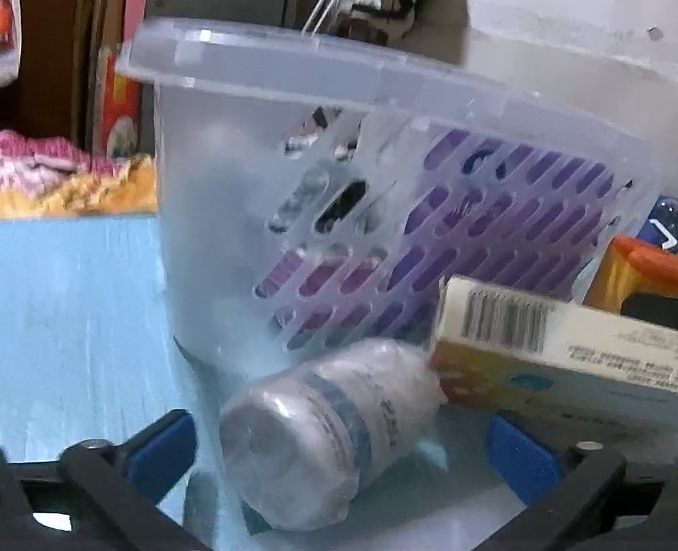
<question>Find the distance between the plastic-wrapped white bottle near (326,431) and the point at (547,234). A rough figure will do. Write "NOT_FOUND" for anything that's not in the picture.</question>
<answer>~15 cm</answer>
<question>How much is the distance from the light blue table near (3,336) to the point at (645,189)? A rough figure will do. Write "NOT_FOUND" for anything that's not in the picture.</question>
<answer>~32 cm</answer>
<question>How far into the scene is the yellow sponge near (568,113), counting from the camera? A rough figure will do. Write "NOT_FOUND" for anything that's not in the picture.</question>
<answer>NOT_FOUND</answer>
